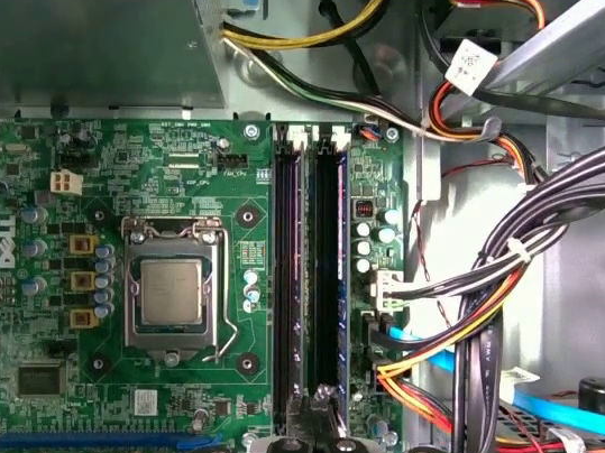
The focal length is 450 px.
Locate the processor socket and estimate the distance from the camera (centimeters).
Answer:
[173,292], 21.6 centimeters

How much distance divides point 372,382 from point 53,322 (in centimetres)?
16.5

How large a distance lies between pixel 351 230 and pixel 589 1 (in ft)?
0.431

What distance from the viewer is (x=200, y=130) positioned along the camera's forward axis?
8.91 inches

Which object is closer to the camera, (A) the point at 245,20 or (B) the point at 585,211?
(B) the point at 585,211

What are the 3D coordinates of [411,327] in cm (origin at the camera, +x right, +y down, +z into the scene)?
(5.8, 5.4, 23.9)

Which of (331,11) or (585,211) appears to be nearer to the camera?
(585,211)

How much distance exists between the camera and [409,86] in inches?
9.73

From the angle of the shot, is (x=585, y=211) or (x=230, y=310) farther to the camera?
(x=230, y=310)

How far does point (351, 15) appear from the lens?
0.808 ft

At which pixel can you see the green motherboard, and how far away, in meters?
(94, 191), 0.221 meters

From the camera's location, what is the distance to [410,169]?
243 mm

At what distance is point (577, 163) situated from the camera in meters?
0.179

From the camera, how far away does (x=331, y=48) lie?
245mm

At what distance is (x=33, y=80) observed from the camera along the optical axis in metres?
0.193

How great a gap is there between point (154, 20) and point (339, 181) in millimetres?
104

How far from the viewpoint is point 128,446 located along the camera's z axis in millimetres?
205

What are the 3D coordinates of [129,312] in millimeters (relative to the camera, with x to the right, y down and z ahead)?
(-85, 42, 214)

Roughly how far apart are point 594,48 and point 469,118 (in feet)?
0.271
